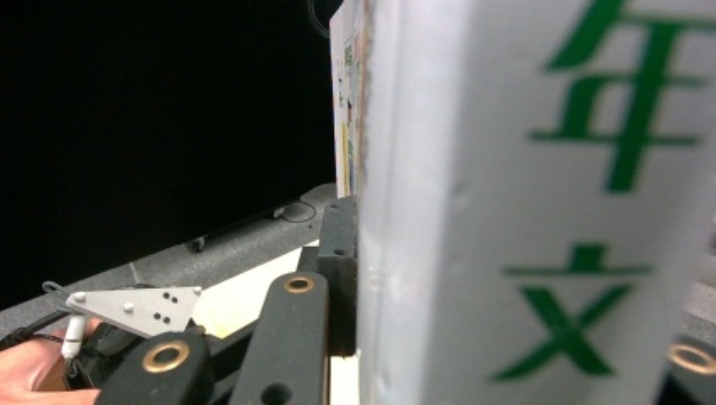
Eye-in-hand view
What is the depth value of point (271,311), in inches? 2.9 in
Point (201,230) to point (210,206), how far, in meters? 0.106 m
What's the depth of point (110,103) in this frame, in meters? 1.048 m
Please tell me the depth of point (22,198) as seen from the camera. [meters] 1.004 m
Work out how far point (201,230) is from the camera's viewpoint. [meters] 1.447 m
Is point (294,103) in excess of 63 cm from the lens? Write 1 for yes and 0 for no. 1
